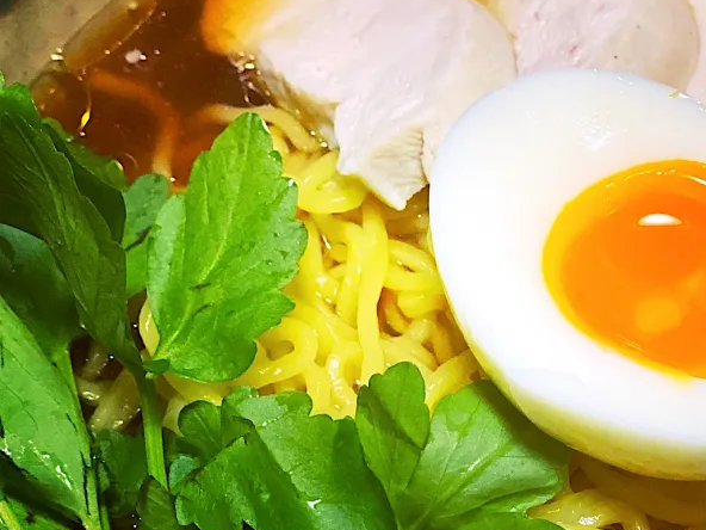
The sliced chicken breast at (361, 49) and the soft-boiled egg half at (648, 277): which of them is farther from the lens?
the sliced chicken breast
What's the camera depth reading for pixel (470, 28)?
24.2 centimetres
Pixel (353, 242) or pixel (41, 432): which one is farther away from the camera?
pixel (353, 242)
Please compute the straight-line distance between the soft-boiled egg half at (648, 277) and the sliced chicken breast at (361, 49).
5.7 centimetres
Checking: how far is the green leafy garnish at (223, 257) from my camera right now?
20.3 centimetres
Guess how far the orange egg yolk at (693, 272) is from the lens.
21.2 centimetres
